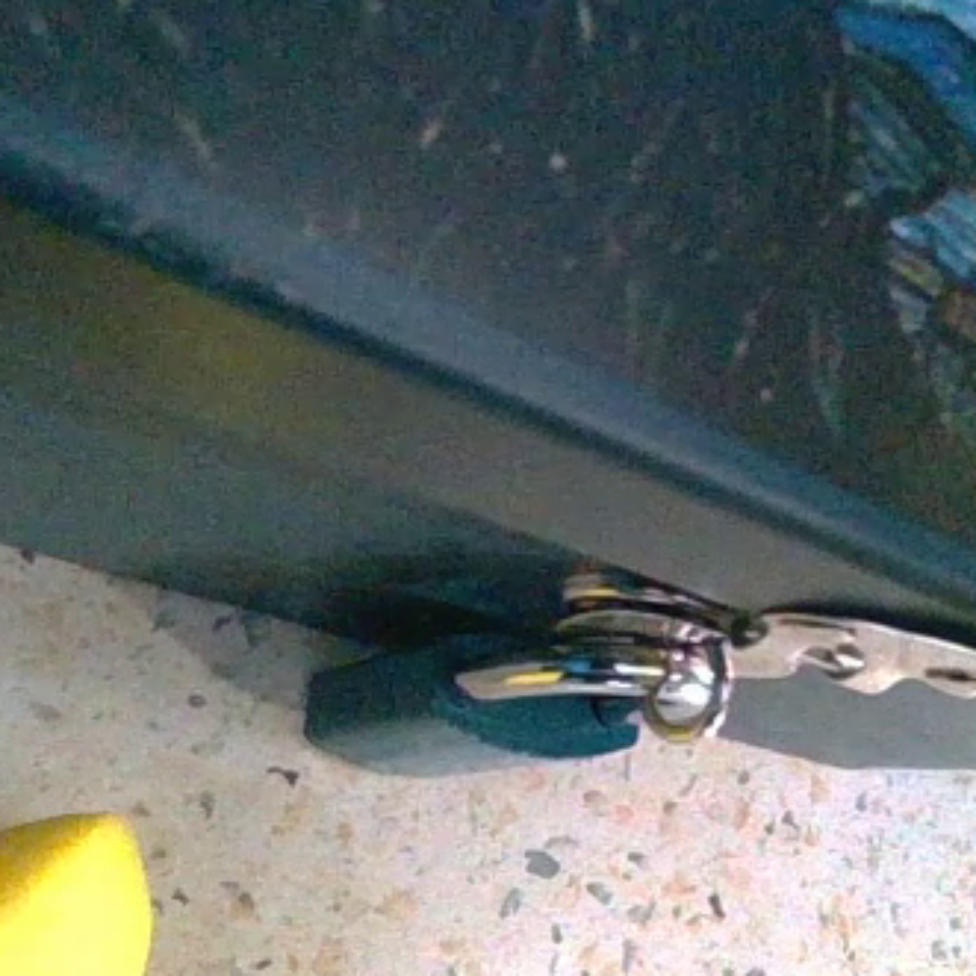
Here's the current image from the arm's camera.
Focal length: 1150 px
1. Which direction, left or right in the image, do you nudge the small metal hasp at pixel <871, 661> to move it farther from the padlock at pixel <455, 706>?
1: left 2: right
2: right
2. Suppose I rotate this shot 90° counterclockwise to make it portrait. Will the padlock at pixel <455, 706> sit higher or lower in the frame than the small metal hasp at pixel <871, 661>?
1: higher 2: lower
2: lower
